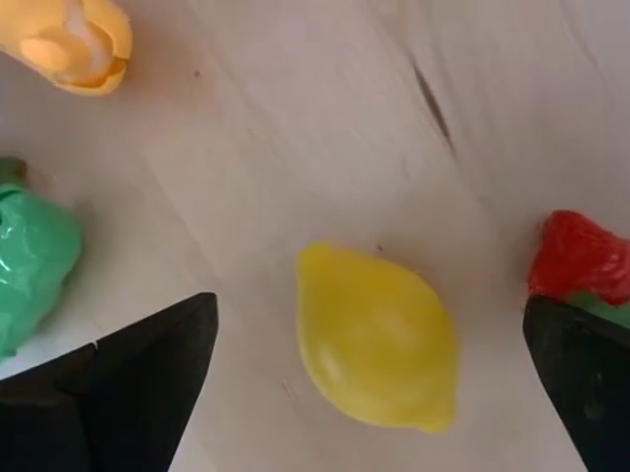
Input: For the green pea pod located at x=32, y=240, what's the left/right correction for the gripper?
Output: Left: 111 millimetres
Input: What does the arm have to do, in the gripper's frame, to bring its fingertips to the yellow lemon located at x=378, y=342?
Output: Right: 0 millimetres, down: 0 millimetres and back: 13 millimetres
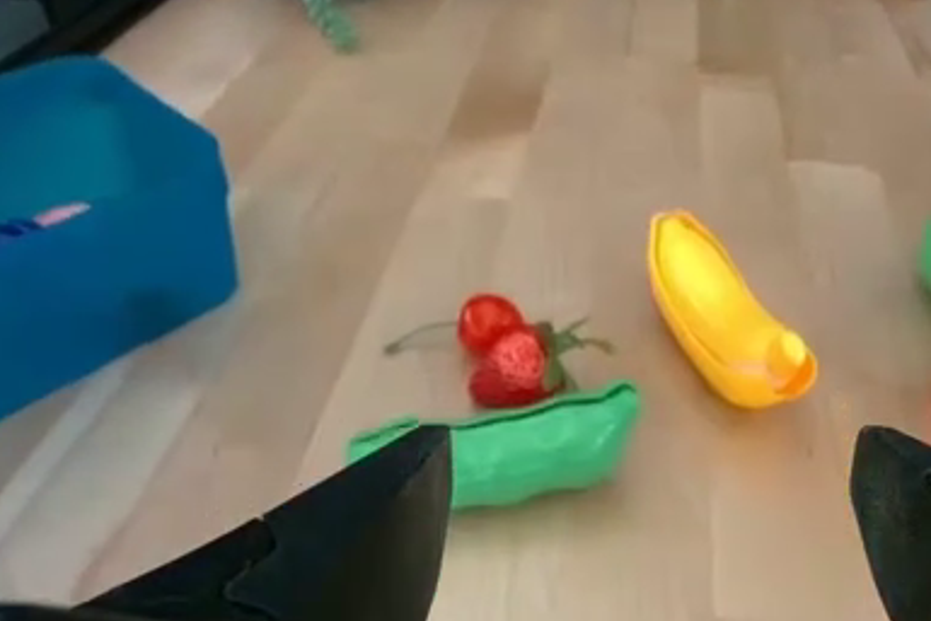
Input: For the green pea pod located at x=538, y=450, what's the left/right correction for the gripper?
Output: Left: 23 millimetres
